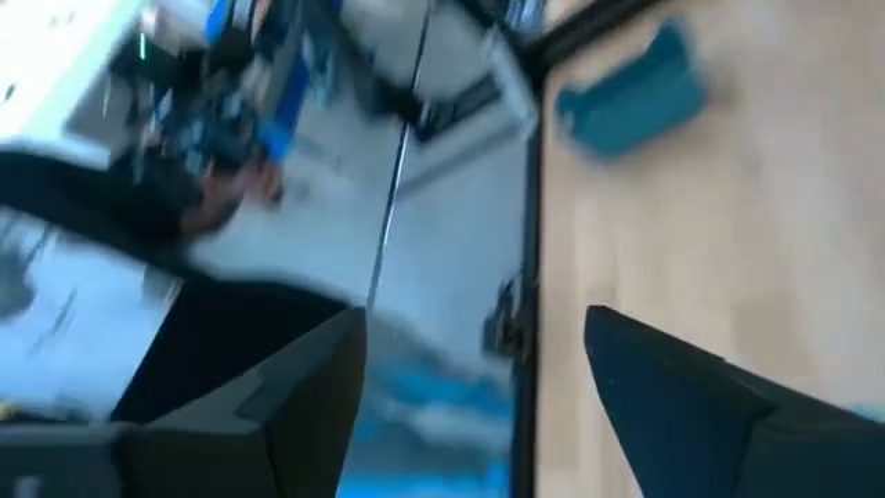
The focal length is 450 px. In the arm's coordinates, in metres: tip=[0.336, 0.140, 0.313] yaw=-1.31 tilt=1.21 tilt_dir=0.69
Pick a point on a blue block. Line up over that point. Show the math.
Blue block: at (650, 96)
Going straight down, the gripper lands at: (833, 487)
Offset right in the picture: about 0.014 m, after correcting for the viewing angle (in raw pixels, the point is left of the landing spot)
Offset up in the picture: about 0.329 m
Picture right, in the arm's axes = (cos(yaw), sin(yaw)) = (cos(-1.31), sin(-1.31)) = (0.258, -0.966)
Picture up, in the arm's axes = (-sin(yaw), cos(yaw)) = (0.966, 0.258)
Move = offset right * picture right + offset up * picture up = 0.014 * (0.258, -0.966) + 0.329 * (0.966, 0.258) = (0.321, 0.071) m
Goal = tip + move = (0.336, 0.140) + (0.321, 0.071) = (0.657, 0.211) m
Length of the move = sqrt(0.321^2 + 0.071^2) = 0.329 m
Lined up before the move (within 0.02 m)? 0.329 >= 0.02, so no
